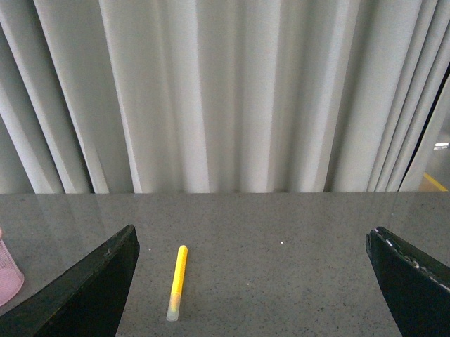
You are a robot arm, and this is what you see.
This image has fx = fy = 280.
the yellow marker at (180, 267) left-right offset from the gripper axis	8.3 cm left
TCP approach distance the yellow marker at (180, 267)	24.3 cm
